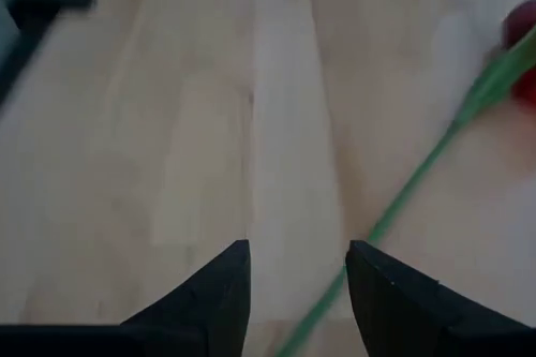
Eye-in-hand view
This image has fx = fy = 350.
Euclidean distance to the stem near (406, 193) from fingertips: 99 millimetres
